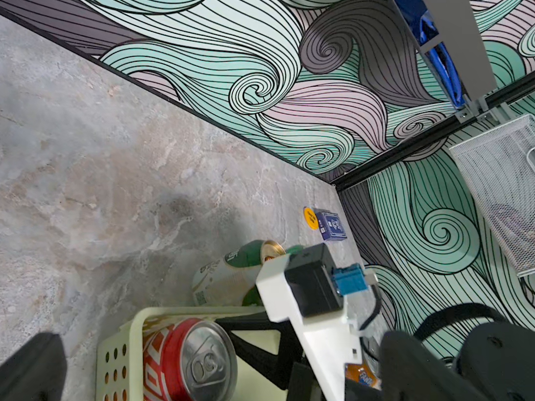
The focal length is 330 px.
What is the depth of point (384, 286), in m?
0.850
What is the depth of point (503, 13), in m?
0.582
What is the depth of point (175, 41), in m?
0.521
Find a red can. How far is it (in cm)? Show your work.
Location: (189, 352)
Edge pixels: (144, 373), (236, 371)
Span in the image = sqrt((236 - 144)^2 + (373 - 371)^2) = 92 px
Real span: about 6.9 cm
Distance from the camera = focal length * real span / span in the image = 330 * 6.9 / 92 = 24.8 cm
